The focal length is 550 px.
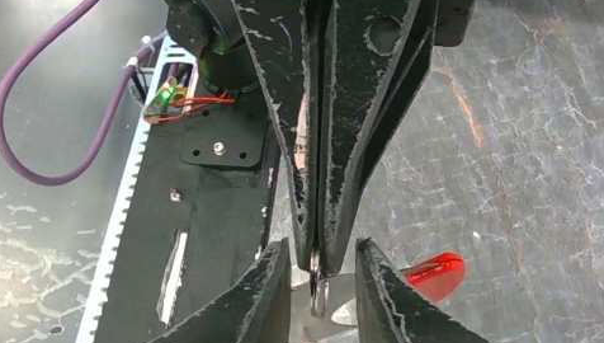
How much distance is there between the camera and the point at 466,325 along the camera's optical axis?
382 millimetres

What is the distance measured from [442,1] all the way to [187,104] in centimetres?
35.9

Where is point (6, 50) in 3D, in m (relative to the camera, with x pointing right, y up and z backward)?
(-0.287, 0.118, -0.551)

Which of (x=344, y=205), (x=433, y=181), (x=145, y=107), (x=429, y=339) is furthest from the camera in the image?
(x=145, y=107)

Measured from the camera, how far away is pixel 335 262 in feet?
0.541

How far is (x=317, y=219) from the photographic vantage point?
15.8 centimetres

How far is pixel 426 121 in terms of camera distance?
0.465 m

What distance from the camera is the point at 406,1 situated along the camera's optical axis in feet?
0.372

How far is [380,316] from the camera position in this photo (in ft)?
0.301

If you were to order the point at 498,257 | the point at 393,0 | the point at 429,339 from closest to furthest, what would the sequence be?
the point at 429,339 → the point at 393,0 → the point at 498,257

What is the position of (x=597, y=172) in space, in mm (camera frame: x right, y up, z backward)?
(236, -1, -426)

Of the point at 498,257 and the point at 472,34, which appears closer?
the point at 498,257

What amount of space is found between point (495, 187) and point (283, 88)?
1.099 feet

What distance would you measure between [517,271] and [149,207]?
29.1 centimetres

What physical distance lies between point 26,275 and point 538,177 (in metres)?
0.412

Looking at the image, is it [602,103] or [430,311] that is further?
[602,103]

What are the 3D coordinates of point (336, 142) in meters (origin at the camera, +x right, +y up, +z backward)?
(0.009, 0.007, -0.141)

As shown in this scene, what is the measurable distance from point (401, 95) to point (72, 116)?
0.407 metres

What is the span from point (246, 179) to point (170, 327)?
0.129 meters

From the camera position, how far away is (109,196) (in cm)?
46.1

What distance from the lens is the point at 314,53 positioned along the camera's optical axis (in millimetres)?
130

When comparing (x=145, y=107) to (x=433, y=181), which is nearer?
(x=433, y=181)

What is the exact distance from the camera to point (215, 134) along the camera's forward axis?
1.540 feet
